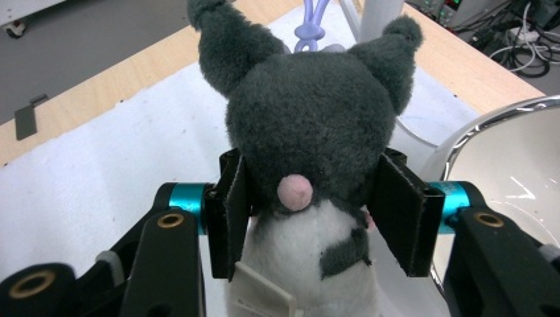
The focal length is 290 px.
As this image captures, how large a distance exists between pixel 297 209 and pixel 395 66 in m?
0.056

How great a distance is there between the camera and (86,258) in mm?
227

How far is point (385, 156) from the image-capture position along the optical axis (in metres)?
0.084

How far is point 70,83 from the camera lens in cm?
120.5

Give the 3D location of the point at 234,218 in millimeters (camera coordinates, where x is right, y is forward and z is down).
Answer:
(-12, 74, 16)

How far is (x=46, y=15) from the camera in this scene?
1.445 meters

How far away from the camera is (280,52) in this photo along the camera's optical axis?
0.086 meters

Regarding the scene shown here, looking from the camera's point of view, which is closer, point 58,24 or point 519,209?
point 519,209

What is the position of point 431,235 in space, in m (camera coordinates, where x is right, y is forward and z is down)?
(0.038, 0.071, 0.019)

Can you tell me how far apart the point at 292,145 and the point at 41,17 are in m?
1.952

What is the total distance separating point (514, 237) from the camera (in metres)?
0.061

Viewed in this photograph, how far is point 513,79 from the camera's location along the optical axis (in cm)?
25.8

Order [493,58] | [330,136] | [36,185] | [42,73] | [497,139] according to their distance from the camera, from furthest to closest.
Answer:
[42,73] > [493,58] > [36,185] > [497,139] > [330,136]

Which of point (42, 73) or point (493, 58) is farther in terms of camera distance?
point (42, 73)

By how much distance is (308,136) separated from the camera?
2.78 inches

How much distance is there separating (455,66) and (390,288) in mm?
216

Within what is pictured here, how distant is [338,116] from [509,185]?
6.34 inches
